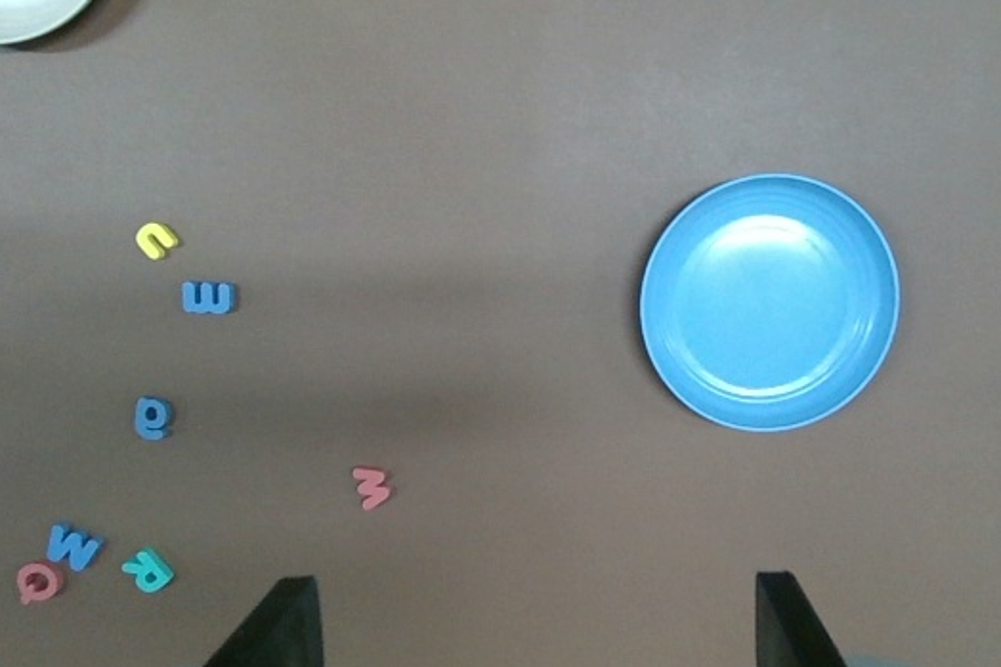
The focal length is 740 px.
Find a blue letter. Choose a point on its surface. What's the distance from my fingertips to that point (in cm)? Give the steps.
Where the fingertips would meet: at (540, 583), depth ≈ 16.4 cm
Blue letter: at (199, 297), depth ≈ 57.0 cm
Forward = object depth - fingertip depth = 57.0 - 16.4 = 40.6 cm
Right of the fingertips ≈ -29.1 cm
Down from the fingertips ≈ -7.3 cm
Total distance = sqrt(forward^2 + right^2 + down^2) = sqrt(40.6^2 + (-29.1)^2 + (-7.3)^2) = 50.5 cm
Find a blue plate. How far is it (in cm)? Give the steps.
Position in the image: (768, 297)
Edge pixels: (640, 302), (898, 302)
Size in pixels = 898 - 640 = 258 px
True size ≈ 19.7 cm
Distance from the camera = focal length * true size / size in pixels = 740 * 19.7 / 258 = 56.5 cm
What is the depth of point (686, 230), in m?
0.559
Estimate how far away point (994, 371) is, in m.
0.593
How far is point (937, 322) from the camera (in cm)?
58.6
